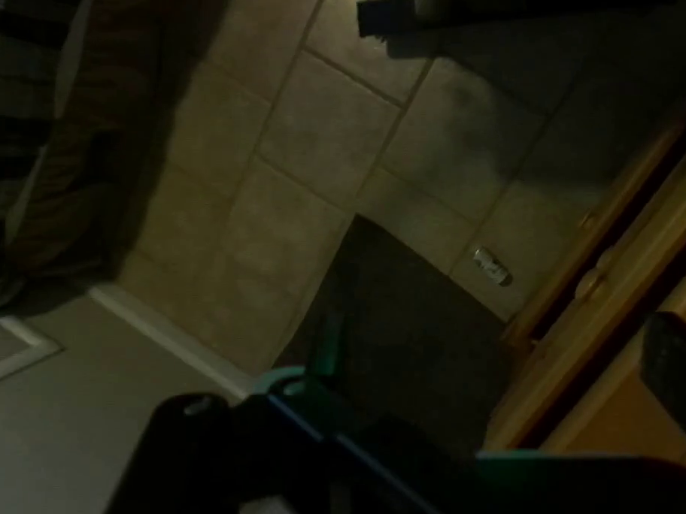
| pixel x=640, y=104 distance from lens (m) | 1.108 |
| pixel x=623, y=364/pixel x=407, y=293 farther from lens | pixel x=407, y=293 |
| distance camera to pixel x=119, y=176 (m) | 1.666 |
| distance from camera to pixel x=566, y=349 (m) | 0.595 |
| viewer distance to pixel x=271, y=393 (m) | 0.116 |
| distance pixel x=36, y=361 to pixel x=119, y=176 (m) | 0.556 |
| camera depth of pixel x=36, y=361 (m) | 1.423 |
